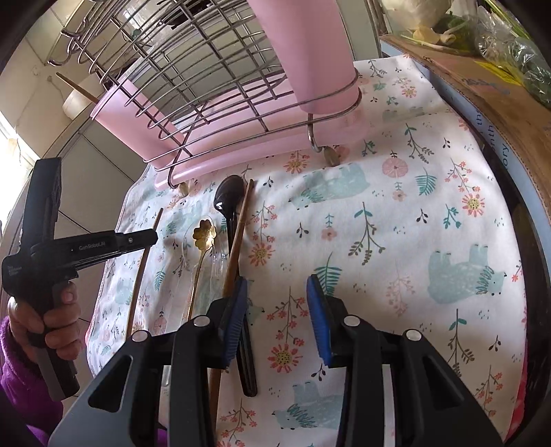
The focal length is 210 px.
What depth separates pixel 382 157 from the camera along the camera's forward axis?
0.527 ft

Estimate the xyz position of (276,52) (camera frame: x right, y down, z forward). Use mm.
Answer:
(0, -124, 113)

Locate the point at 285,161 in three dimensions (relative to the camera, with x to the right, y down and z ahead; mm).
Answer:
(9, -63, 200)

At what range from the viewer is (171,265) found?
8.09 inches

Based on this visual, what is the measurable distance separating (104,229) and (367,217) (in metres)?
0.991

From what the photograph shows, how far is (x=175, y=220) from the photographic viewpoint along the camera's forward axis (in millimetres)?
235

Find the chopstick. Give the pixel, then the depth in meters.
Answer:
[144,261], 0.227 meters

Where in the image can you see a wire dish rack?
(214, 69)

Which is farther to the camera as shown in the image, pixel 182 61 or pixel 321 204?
pixel 182 61

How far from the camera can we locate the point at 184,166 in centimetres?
22.1

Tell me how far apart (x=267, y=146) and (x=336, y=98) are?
0.074 m

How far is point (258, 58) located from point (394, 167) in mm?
911

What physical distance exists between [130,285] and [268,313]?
0.198 m

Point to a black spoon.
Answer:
[228,199]

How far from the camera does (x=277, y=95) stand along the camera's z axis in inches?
7.72

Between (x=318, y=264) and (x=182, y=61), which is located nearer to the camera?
(x=318, y=264)

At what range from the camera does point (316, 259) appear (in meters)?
0.146

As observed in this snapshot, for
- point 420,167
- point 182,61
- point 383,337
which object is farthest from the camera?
point 182,61

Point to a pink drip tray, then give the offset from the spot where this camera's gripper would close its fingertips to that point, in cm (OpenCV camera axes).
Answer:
(193, 171), offset (-9.2, -9.7, 8.5)

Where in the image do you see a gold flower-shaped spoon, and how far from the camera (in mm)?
(203,232), 192 mm

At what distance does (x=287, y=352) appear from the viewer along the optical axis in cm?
12.0

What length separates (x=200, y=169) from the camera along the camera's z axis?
210mm
